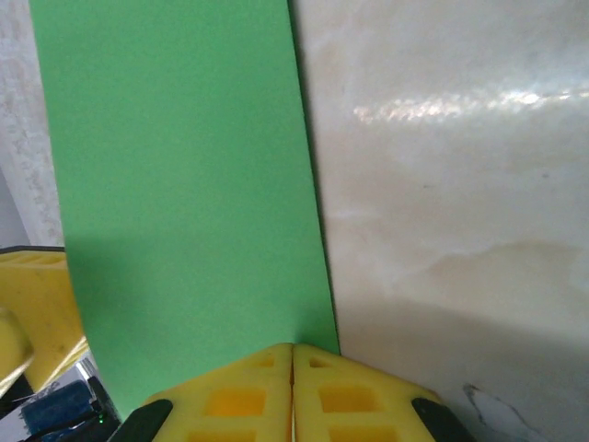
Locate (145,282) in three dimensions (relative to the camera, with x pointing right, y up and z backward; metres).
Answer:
(-0.051, -0.020, -0.123)

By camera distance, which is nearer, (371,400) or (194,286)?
(371,400)

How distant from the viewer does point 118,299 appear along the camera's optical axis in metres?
0.14

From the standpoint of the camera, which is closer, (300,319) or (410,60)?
(410,60)

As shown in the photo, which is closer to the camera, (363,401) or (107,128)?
(363,401)

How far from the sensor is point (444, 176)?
0.167ft

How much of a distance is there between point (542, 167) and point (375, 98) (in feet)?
0.08

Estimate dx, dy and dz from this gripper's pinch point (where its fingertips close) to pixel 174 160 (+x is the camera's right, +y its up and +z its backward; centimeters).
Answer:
(-3.2, 5.2, -0.1)

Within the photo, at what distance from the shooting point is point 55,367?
0.14 meters

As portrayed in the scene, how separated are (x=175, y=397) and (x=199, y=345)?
0.167ft

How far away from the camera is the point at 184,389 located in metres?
0.07

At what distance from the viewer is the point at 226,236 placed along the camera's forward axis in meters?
0.09

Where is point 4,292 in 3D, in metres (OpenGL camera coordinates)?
(-0.108, -0.025, -0.133)

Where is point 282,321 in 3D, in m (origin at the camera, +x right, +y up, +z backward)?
(-0.003, -0.023, -0.087)

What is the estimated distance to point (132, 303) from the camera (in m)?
0.13

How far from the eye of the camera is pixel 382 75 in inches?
2.08

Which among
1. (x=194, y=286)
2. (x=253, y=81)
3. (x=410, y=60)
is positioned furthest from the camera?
(x=194, y=286)

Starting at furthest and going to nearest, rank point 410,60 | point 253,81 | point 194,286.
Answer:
point 194,286 → point 253,81 → point 410,60

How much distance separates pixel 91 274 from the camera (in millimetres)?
141

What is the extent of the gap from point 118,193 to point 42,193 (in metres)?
0.26

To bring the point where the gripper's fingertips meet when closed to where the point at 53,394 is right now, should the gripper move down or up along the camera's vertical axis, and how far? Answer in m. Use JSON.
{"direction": "down", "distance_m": 0.227}

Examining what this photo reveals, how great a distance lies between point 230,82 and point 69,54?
0.08m

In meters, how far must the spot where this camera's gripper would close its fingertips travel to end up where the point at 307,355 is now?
0.01

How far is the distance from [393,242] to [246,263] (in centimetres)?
4.0

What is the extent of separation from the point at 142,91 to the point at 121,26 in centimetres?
1.8

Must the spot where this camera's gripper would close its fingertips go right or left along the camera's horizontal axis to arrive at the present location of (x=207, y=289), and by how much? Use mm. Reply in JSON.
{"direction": "left", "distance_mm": 25}

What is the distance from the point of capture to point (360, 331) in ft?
0.24
